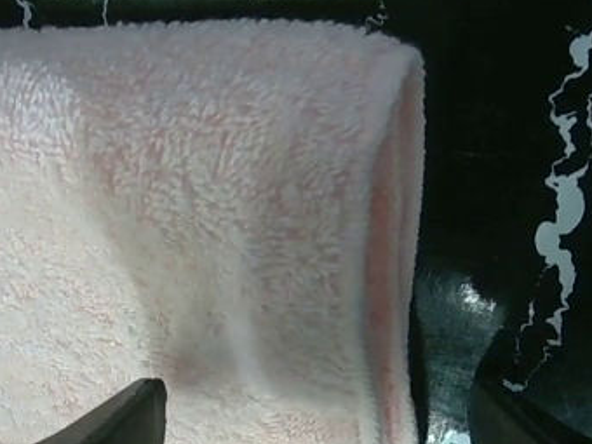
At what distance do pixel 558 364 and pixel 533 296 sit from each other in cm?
1.7

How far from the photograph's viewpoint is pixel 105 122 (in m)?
0.124

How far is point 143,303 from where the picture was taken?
144 mm

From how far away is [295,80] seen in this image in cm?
11.3

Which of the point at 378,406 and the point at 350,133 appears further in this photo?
the point at 378,406

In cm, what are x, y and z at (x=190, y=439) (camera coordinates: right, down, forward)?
(-2.5, 5.1, 15.7)

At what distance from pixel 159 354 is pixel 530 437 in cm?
8.2

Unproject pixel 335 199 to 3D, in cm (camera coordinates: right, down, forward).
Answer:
(0.6, -0.3, 11.2)

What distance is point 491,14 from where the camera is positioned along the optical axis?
0.373 ft

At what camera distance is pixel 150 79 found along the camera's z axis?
123 mm

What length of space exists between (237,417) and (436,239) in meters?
0.058

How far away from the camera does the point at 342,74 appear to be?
111 mm

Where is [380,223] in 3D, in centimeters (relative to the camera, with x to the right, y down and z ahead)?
(1.4, 0.0, 11.2)

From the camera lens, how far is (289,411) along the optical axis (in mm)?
140

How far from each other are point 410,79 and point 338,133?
0.046 feet

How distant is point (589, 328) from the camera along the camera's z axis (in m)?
0.131

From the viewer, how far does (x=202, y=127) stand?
0.117 m

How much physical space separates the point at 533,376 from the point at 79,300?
0.100 metres

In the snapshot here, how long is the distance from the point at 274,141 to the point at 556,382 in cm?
7.8

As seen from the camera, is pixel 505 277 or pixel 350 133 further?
pixel 505 277
